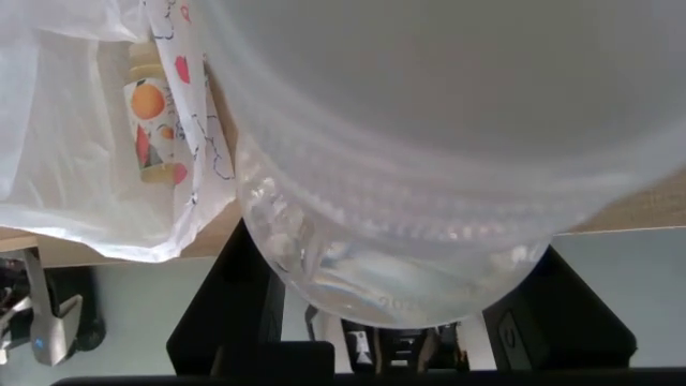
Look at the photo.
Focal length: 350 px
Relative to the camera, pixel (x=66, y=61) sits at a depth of 363 mm.
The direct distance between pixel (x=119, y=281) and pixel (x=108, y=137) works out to 1595 mm.
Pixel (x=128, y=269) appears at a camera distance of 1661 mm.
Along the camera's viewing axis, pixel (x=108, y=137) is 418 mm out.
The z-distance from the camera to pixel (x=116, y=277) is 1712 mm.
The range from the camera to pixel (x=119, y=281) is 1704 mm.
